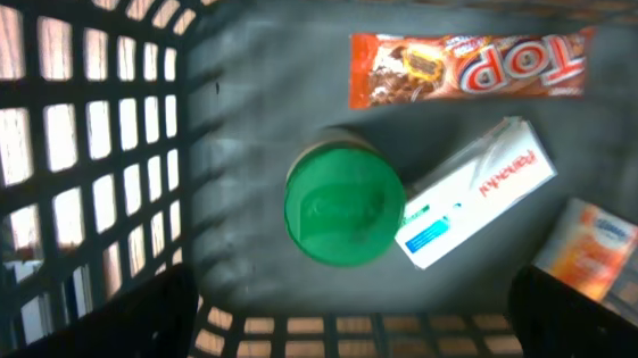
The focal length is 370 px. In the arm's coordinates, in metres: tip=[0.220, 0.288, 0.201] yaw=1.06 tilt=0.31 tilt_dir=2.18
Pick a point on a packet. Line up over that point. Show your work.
Packet: at (450, 67)
Spot straight below the gripper: (323, 186)
Error right in the picture ≈ 0.091 m
Error up in the picture ≈ 0.064 m
Picture right, in the arm's axes = (cos(yaw), sin(yaw)) = (cos(1.06), sin(1.06)) = (0.489, 0.872)
Picture up, in the arm's axes = (-sin(yaw), cos(yaw)) = (-0.872, 0.489)
Move = error right · picture right + error up · picture up = 0.091 · (0.489, 0.872) + 0.064 · (-0.872, 0.489) = (-0.011, 0.111) m
New position = tip + move = (0.220, 0.288) + (-0.011, 0.111) = (0.209, 0.399) m
Length of the move = √((-0.011)² + 0.111²) = 0.112 m
Lined up before moving (within 0.02 m)? 0.112 ≥ 0.02, so no
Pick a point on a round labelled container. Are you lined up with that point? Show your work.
Round labelled container: at (344, 189)
Spot straight below the gripper: (323, 186)
Error right in the picture ≈ 0.010 m
Error up in the picture ≈ -0.001 m
Picture right, in the arm's axes = (cos(yaw), sin(yaw)) = (cos(1.06), sin(1.06)) = (0.489, 0.872)
Picture up, in the arm's axes = (-sin(yaw), cos(yaw)) = (-0.872, 0.489)
Move = error right · picture right + error up · picture up = 0.010 · (0.489, 0.872) + (-0.001) · (-0.872, 0.489) = (0.006, 0.008) m
New position = tip + move = (0.220, 0.288) + (0.006, 0.008) = (0.226, 0.296) m
Length of the move = √(0.006² + 0.008²) = 0.010 m
Lined up (within 0.02 m)? 0.010 < 0.02, so yes
